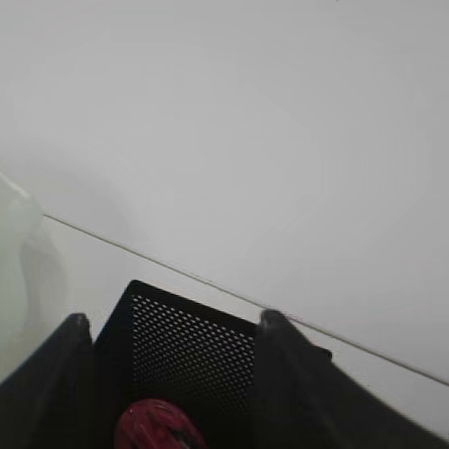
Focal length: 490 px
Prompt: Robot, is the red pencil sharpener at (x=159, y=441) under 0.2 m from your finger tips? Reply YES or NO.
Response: YES

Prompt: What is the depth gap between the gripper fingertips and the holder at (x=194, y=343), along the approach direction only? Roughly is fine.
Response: Roughly 5 cm ahead of the tips.

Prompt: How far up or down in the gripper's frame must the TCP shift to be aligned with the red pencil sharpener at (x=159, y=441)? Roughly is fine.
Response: You'd move 10 cm down.

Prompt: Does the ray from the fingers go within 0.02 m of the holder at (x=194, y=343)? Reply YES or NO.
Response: NO

